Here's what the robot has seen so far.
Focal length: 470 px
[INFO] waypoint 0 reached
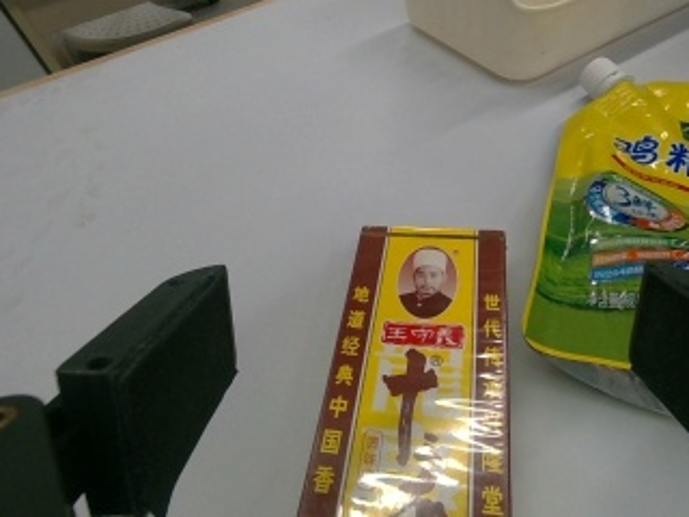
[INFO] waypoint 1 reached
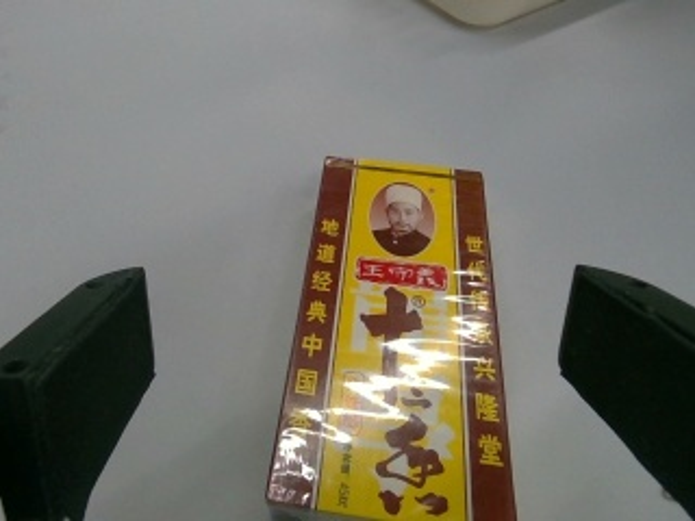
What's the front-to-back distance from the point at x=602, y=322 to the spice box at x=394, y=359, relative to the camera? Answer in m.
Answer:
0.044 meters
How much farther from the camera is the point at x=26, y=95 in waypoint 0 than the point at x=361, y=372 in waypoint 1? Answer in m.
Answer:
0.235 meters
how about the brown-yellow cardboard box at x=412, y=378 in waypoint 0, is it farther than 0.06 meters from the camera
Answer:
Yes
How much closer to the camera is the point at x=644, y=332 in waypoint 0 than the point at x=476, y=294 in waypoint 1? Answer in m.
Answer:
0.059 meters
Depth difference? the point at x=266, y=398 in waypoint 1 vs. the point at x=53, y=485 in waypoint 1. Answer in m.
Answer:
0.086 meters
